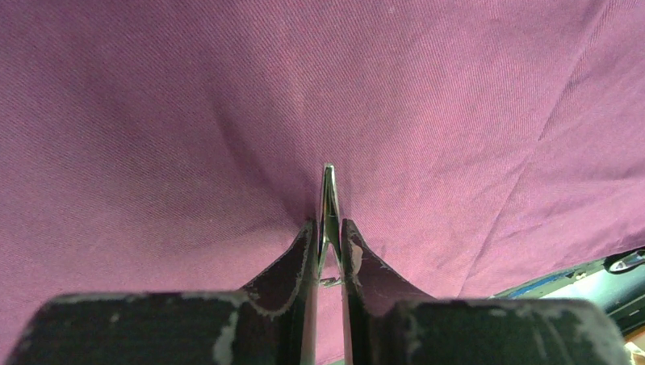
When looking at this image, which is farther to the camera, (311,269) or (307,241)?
(307,241)

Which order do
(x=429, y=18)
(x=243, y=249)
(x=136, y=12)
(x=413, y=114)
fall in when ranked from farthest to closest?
(x=243, y=249) > (x=413, y=114) > (x=429, y=18) > (x=136, y=12)

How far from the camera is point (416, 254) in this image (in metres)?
0.201

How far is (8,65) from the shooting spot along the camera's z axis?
0.241 feet

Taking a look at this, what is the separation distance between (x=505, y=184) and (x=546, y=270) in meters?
0.192

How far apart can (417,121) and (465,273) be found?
0.549ft

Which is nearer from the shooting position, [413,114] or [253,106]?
[253,106]

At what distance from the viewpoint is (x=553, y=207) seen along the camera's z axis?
0.729ft

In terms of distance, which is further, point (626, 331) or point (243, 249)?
point (626, 331)

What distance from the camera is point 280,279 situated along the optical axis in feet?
0.277

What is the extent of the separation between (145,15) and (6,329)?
0.127m

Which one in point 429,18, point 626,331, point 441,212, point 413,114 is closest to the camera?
point 429,18

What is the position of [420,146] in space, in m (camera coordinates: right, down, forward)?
(0.039, -0.014, 0.136)

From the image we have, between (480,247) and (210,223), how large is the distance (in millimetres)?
177

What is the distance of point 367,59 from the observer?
100mm

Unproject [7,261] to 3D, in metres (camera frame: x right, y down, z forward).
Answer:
(-0.095, 0.024, 0.108)

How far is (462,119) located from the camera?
0.434 ft

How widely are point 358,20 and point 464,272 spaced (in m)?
0.211

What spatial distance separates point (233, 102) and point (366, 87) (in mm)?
40

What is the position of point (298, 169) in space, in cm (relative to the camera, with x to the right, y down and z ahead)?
(-0.8, -0.4, 12.2)

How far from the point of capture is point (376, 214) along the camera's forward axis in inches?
6.20

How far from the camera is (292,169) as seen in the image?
0.398 ft

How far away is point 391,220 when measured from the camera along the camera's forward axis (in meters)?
0.165
